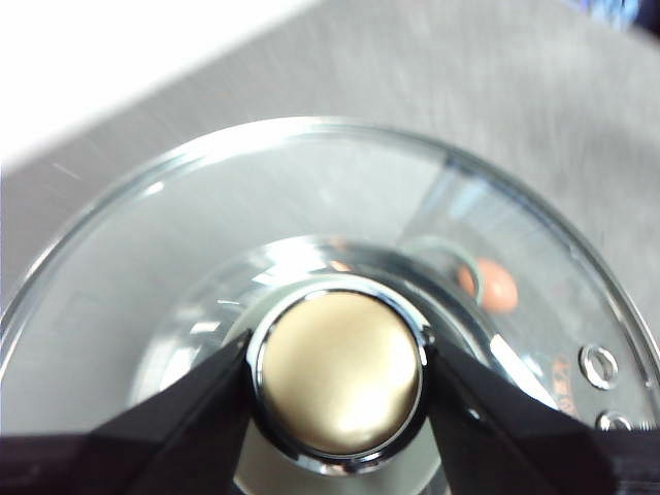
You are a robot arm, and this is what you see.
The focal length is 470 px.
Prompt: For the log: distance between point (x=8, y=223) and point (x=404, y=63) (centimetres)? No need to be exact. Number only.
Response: 52

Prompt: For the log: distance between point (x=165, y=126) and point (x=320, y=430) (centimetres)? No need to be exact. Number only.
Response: 55

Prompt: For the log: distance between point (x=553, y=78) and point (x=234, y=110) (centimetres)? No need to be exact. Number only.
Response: 44

